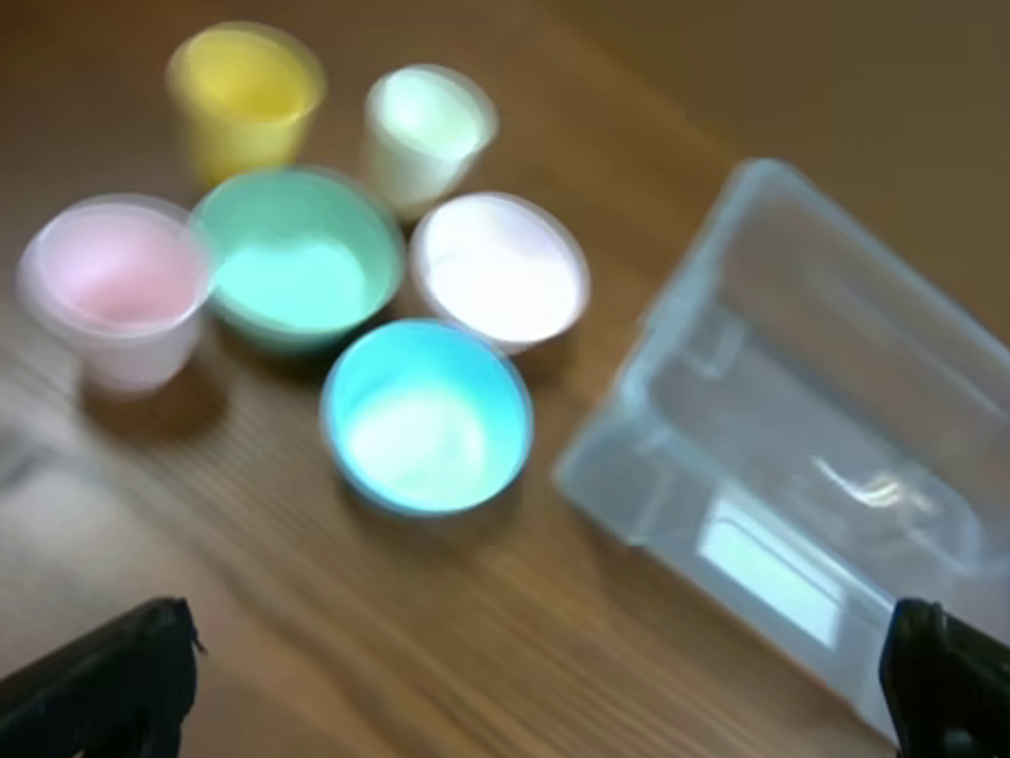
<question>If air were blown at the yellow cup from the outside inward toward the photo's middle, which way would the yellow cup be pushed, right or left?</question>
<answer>Right.</answer>
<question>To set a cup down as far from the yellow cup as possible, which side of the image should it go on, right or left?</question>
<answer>Right.</answer>
